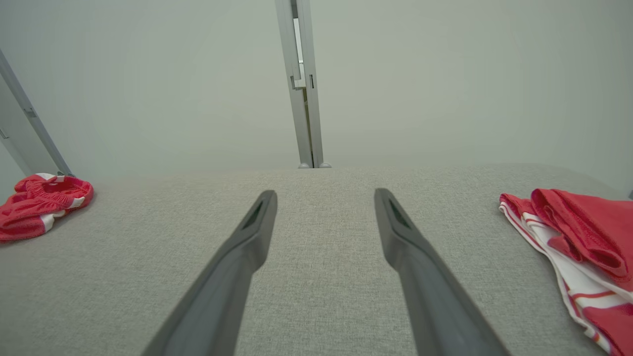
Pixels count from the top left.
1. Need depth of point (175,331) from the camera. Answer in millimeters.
54 millimeters
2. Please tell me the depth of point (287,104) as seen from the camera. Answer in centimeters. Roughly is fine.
70 centimeters
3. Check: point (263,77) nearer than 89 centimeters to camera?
yes
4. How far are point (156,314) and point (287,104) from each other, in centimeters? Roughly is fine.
59 centimeters
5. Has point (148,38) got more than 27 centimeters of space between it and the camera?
yes
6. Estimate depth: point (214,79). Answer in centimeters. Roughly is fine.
69 centimeters
